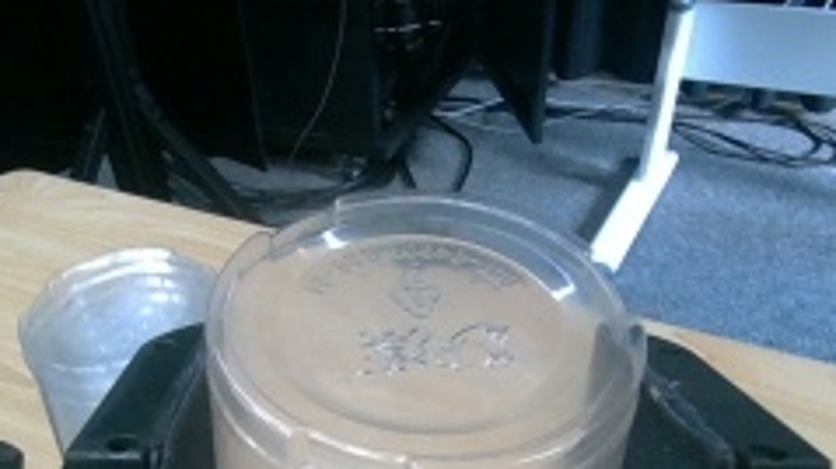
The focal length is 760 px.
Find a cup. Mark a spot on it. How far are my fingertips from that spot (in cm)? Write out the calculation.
Where the fingertips would meet: at (391, 392), depth ≈ 11.2 cm
Cup: at (127, 295), depth ≈ 18.6 cm
Ahead = object depth − fingertip depth = 18.6 − 11.2 = 7.4 cm
Right of the fingertips ≈ -5.8 cm
Down from the fingertips ≈ -1.9 cm
Total distance = √(ahead² + right² + down²) = √(7.4² + (-5.8)² + (-1.9)²) = 9.6 cm
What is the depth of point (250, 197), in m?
1.762
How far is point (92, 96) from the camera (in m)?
1.550
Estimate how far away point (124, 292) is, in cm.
18.7
